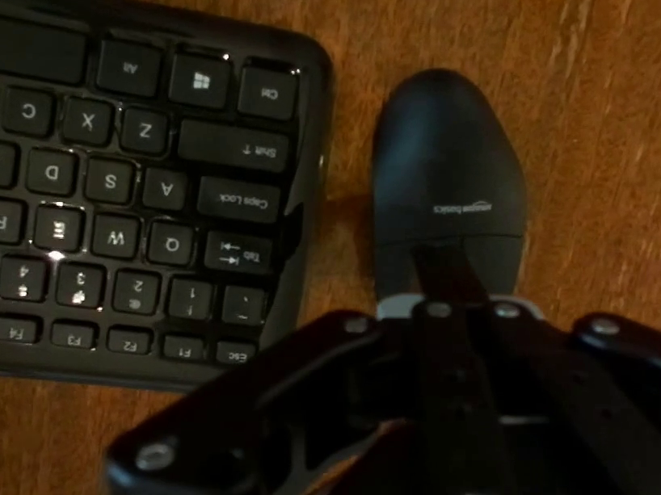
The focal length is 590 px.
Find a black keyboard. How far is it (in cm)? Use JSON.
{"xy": [40, 172], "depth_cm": 20.0}
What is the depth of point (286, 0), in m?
0.22
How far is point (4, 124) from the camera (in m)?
0.20
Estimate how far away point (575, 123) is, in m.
0.25
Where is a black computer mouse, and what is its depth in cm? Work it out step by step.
Location: (448, 156)
Endpoints: (373, 187), (525, 182)
Size in the image = √((525 - 373)² + (187 - 182)²) = 152 px
Physical size ≈ 5.8 cm
Depth = focal length × physical size / size in the image = 590 × 5.8 / 152 = 22.5 cm
